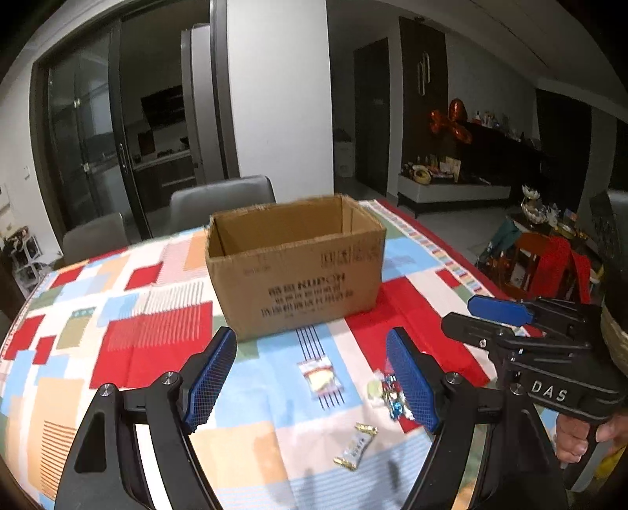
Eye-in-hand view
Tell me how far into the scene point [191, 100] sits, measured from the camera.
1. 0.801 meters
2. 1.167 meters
2.
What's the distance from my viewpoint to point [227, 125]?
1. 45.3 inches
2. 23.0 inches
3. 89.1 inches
1.
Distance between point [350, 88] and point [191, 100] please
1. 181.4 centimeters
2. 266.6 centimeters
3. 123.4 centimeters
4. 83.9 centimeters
2.
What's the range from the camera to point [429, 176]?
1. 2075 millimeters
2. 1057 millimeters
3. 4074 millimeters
1.
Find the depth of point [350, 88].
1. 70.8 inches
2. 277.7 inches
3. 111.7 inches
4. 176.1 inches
3.
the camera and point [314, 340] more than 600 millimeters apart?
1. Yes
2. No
2.
